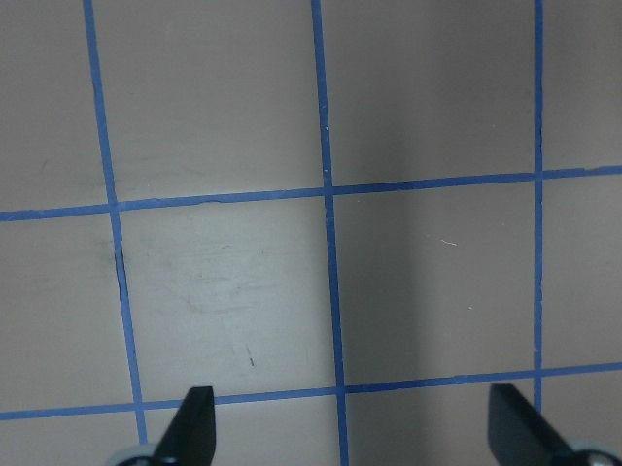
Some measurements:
How far from the camera would you say point column 8, row 324 is? Use mm.
Answer: About 517 mm.
How far are point column 397, row 298 and point column 8, row 324 from each other? Use mm.
Answer: About 451 mm.
Point column 397, row 298 — depth? Use mm.
Answer: About 530 mm.
From where this photo was taken, how far away is point column 510, row 72? Use mm.
Answer: About 499 mm.
what is distance of point column 582, row 50 to the camera
Use mm.
Answer: About 499 mm.
What's the camera depth reading for point column 118, row 183? Use mm.
Answer: About 500 mm.
camera to point column 117, row 351 distance pls
Use mm.
Answer: About 526 mm.
